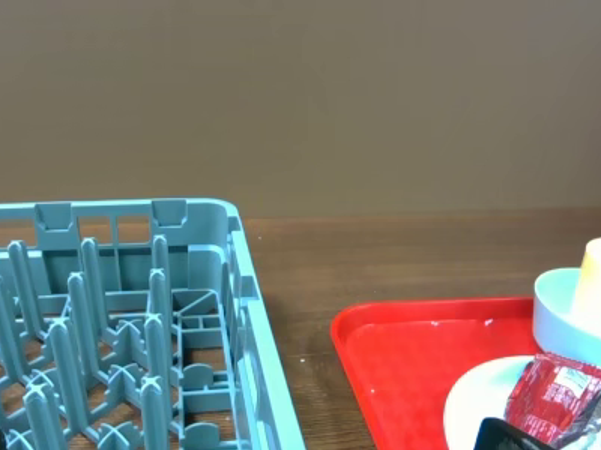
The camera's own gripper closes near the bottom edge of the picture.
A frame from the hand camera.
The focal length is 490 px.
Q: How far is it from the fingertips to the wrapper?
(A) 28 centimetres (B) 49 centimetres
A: A
